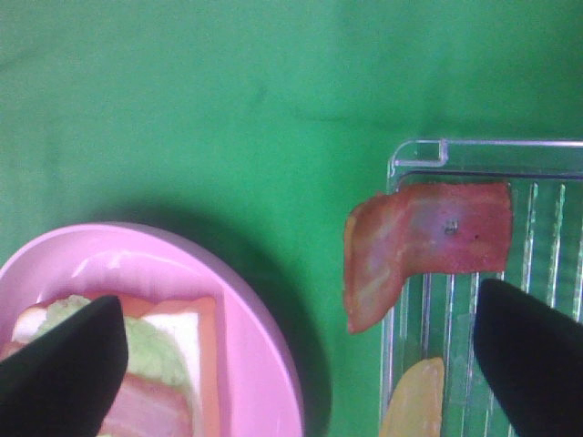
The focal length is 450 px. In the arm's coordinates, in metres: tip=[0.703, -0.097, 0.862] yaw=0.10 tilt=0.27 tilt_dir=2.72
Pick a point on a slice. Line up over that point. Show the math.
Slice: at (428, 228)
Where the gripper would land: (342, 207)
Offset right in the picture ~ 0.043 m
Offset up in the picture ~ -0.003 m
Picture right, in the arm's axes = (cos(yaw), sin(yaw)) = (cos(0.10), sin(0.10)) = (0.995, 0.100)
Picture up, in the arm's axes = (-sin(yaw), cos(yaw)) = (-0.100, 0.995)
Move = offset right * picture right + offset up * picture up = 0.043 * (0.995, 0.100) + (-0.003) * (-0.100, 0.995) = (0.043, 0.001) m
New position = tip + move = (0.703, -0.097) + (0.043, 0.001) = (0.746, -0.096) m
Length of the move = sqrt(0.043**2 + 0.001**2) = 0.043 m
Lined up before the move (within 0.02 m)? 0.043 >= 0.02, so no
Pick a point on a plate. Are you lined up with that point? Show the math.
Plate: at (144, 261)
Where the gripper would land: (342, 207)
Offset right in the picture ~ -0.117 m
Offset up in the picture ~ -0.041 m
Picture right, in the arm's axes = (cos(yaw), sin(yaw)) = (cos(0.10), sin(0.10)) = (0.995, 0.100)
Picture up, in the arm's axes = (-sin(yaw), cos(yaw)) = (-0.100, 0.995)
Move = offset right * picture right + offset up * picture up = -0.117 * (0.995, 0.100) + (-0.041) * (-0.100, 0.995) = (-0.112, -0.052) m
New position = tip + move = (0.703, -0.097) + (-0.112, -0.052) = (0.591, -0.149) m
Length of the move = sqrt((-0.112)**2 + (-0.052)**2) = 0.123 m
Lined up (within 0.02 m)? 0.123 >= 0.02, so no
